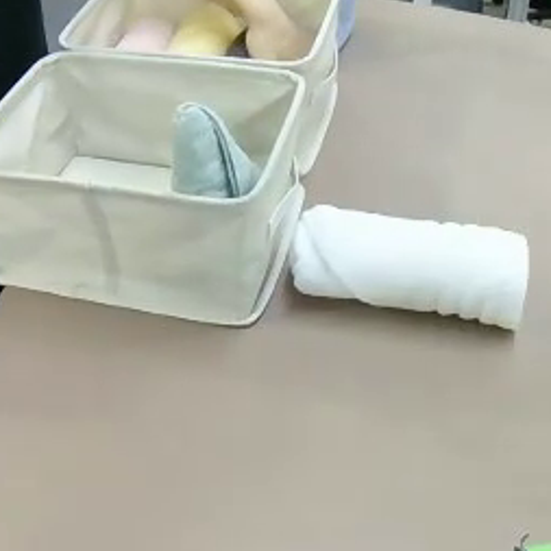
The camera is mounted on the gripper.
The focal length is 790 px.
the white rolled towel seen at (412, 262) measured width (centimetres): 7.9
longest extent of the white rolled towel seen at (412, 262) (centimetres): 20.8
distance from the white rolled towel seen at (412, 262) to the pale mint cone towel seen at (210, 155) (centimetres): 19.8
